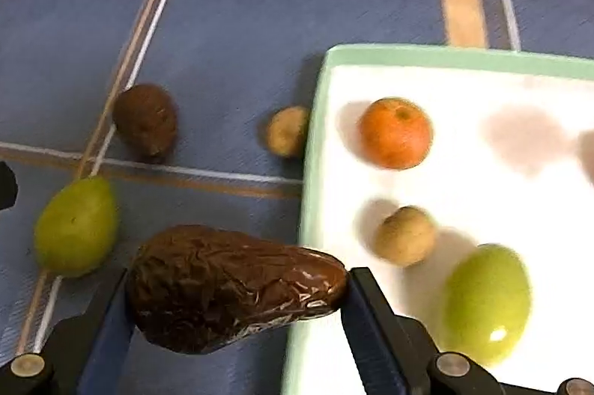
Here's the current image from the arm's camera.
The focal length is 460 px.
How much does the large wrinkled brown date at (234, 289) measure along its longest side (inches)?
2.0 in
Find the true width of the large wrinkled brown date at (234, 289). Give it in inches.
1.1 in
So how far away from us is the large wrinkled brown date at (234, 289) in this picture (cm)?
10.5 cm
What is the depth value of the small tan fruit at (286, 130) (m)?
0.219 m
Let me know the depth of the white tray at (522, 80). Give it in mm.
214 mm
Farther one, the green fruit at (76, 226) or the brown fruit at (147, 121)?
The brown fruit
